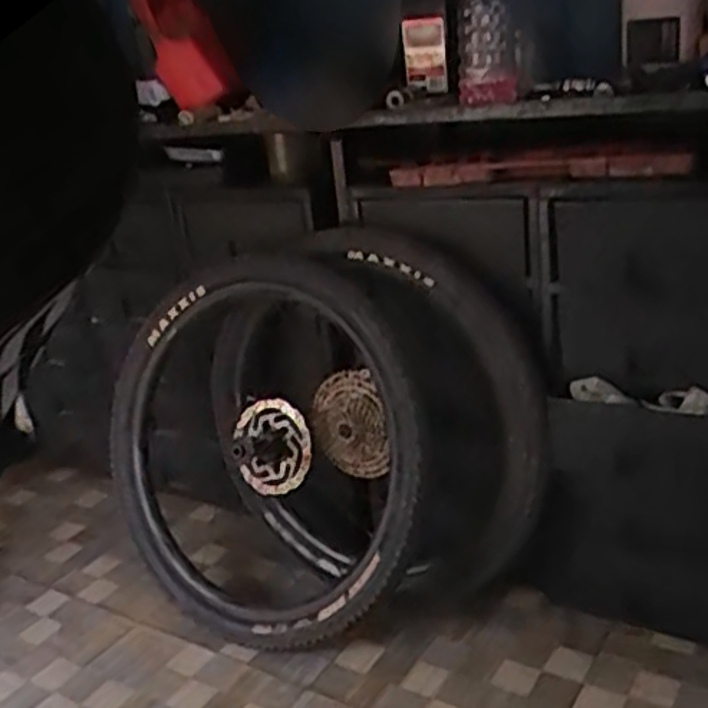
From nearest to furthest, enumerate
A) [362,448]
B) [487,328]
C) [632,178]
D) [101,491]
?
[632,178]
[487,328]
[362,448]
[101,491]

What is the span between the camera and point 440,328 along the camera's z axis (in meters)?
1.330

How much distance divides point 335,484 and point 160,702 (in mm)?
464

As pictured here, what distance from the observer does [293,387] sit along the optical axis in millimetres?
1540

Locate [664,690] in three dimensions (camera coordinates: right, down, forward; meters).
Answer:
(0.469, 0.508, 1.243)

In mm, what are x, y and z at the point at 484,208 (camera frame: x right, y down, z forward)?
(204, -226, 1269)

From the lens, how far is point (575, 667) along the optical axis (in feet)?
4.294

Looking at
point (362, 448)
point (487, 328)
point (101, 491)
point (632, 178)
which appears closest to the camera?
point (632, 178)

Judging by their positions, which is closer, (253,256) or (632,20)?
(632,20)

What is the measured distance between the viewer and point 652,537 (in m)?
1.242

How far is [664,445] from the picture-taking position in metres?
1.198

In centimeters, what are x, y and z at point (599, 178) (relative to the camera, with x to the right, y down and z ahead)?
(34.8, -24.9, 115.2)

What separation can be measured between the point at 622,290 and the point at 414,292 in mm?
344

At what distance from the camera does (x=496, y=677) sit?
131.6cm

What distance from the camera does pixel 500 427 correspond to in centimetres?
126.9

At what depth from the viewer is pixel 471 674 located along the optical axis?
4.347ft

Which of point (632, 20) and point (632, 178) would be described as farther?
point (632, 20)

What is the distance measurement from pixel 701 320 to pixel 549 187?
0.960ft

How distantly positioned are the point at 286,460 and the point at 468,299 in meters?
0.452

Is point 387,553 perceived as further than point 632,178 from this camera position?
Yes

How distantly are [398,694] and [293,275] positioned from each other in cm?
70.6

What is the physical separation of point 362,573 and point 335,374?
0.349 metres

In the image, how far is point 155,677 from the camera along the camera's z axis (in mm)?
1428
